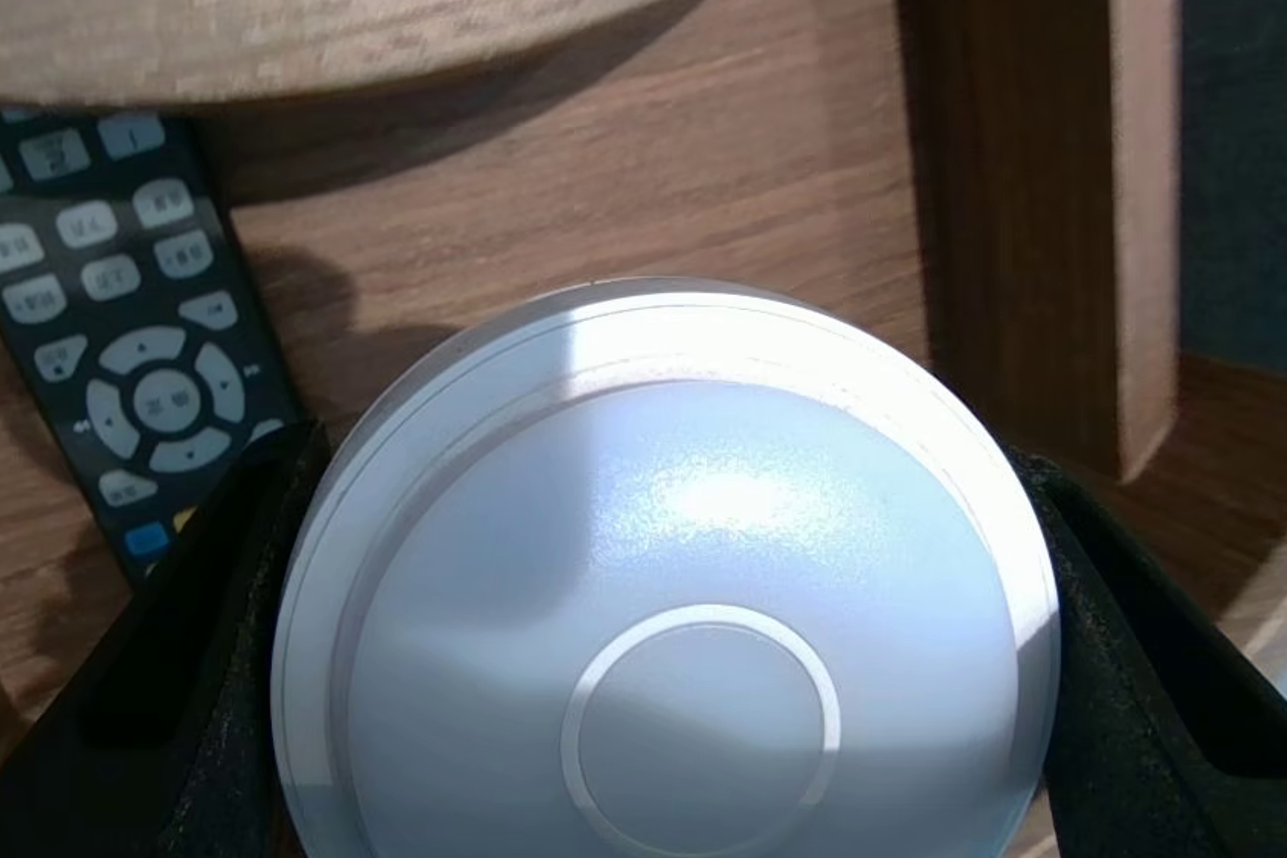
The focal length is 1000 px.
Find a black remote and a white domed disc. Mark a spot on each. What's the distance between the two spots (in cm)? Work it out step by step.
Black remote: at (103, 315), depth ≈ 19.5 cm
White domed disc: at (667, 651), depth ≈ 8.6 cm
Gap across the image ≈ 11.2 cm
Depth gap = 19.5 − 8.6 = 10.9 cm
Total distance = √(gap across the image² + depth gap²) = √(11.2² + 10.9²) = 15.6 cm
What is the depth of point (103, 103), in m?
0.11
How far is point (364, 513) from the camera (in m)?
0.09
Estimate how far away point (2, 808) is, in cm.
6.9
